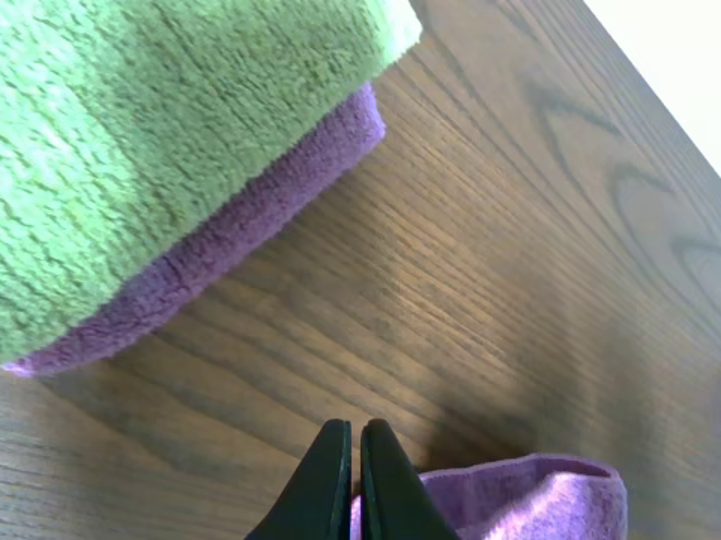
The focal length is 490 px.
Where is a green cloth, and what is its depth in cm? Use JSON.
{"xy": [80, 119], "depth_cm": 9.6}
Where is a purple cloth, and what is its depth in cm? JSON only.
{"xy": [253, 216], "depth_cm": 14.4}
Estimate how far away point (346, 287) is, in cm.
21.2
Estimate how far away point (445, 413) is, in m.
0.240
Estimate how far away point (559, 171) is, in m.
0.306
